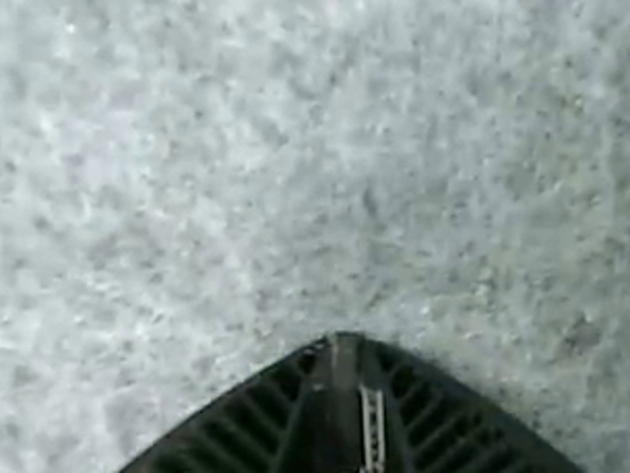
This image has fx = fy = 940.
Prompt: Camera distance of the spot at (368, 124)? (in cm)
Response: approximately 10.5 cm

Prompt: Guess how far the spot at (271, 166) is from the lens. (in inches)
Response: approximately 4.2 in

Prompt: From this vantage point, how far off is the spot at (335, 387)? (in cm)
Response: approximately 10.9 cm

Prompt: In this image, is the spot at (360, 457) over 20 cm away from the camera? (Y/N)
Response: N

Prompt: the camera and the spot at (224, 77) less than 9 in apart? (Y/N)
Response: Y

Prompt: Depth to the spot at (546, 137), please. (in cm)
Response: approximately 10.5 cm

